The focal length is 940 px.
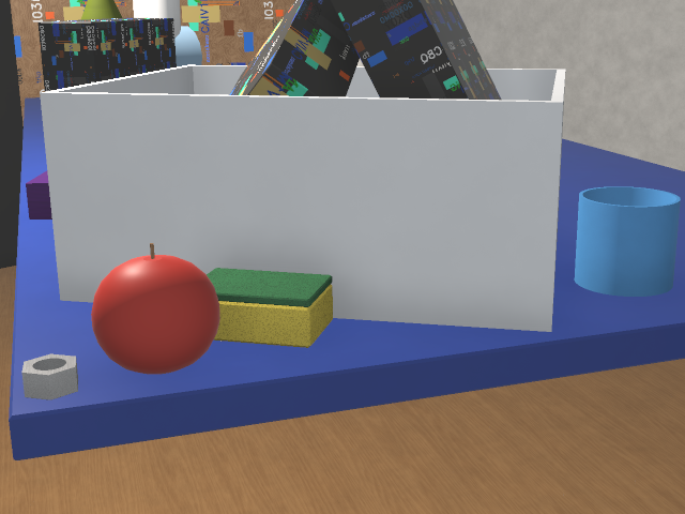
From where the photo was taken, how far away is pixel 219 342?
68.5 centimetres

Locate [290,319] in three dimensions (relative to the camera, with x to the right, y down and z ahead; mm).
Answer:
(-37, 44, 667)

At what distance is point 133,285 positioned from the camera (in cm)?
59.5

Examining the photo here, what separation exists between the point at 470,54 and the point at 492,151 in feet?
0.64

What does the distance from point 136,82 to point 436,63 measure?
1.058 feet

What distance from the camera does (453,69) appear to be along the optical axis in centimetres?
69.3

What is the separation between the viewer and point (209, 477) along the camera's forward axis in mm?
1811

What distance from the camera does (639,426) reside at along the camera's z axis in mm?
1982

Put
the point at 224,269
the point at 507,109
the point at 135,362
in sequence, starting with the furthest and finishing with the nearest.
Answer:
1. the point at 224,269
2. the point at 507,109
3. the point at 135,362

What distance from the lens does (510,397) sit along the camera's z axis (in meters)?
2.14

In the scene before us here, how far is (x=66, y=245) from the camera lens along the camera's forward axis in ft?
2.52

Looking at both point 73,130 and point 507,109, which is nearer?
point 507,109

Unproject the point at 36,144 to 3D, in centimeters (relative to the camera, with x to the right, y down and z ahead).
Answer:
(-51.8, -19.2, 161.1)

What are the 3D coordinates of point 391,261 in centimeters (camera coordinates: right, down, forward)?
(3.7, 0.4, 70.9)

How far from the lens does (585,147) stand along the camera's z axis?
1.52 meters

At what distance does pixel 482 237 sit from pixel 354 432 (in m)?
1.35

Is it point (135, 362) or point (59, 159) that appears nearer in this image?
point (135, 362)

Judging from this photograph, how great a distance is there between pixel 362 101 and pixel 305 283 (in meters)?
0.14

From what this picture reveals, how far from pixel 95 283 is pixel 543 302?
0.36 m

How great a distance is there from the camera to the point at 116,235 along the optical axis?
75.7cm

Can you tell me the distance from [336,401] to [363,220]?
0.477ft

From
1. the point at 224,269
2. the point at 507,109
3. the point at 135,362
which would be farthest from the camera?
the point at 224,269
